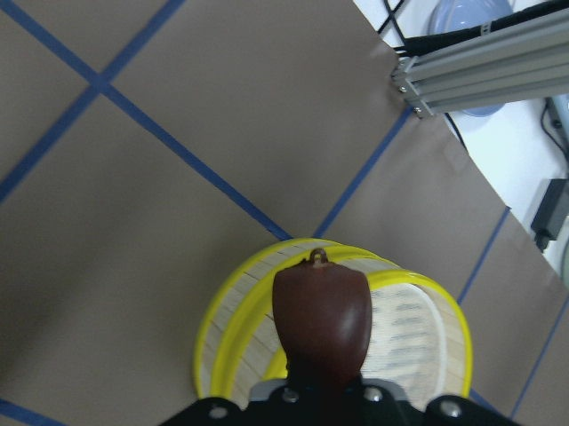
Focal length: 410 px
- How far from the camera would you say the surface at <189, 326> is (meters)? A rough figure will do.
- About 0.37m.
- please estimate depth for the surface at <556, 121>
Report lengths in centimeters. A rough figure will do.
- Somewhere near 73cm.
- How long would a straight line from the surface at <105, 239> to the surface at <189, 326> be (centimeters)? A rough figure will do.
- roughly 11cm
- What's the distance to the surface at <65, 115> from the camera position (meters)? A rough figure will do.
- Depth: 0.31m.
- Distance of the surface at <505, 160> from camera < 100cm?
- Yes.
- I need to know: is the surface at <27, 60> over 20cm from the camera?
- Yes.
